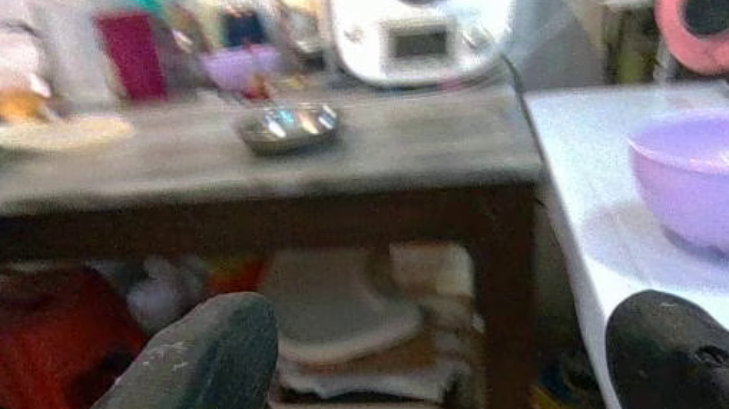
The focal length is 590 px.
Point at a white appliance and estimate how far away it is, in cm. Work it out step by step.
Location: (444, 36)
Opposite edges: (331, 18), (512, 18)
Span in pixels = 512 - 331 = 181 px
True span ≈ 27.6 cm
Depth = focal length · true span / span in pixels = 590 · 27.6 / 181 = 90.0 cm
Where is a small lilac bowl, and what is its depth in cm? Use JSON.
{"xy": [721, 199], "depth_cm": 30.7}
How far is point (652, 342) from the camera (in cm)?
8.6
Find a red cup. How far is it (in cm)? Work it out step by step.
Location: (125, 32)
Opposite edges: (114, 61), (156, 51)
Span in pixels = √((156 - 114)² + (61 - 51)²) = 43 px
True span ≈ 7.5 cm
Depth = focal length · true span / span in pixels = 590 · 7.5 / 43 = 102.9 cm
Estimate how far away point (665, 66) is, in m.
0.791
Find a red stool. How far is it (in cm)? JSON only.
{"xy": [36, 343], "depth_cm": 85.9}
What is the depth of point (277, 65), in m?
1.020
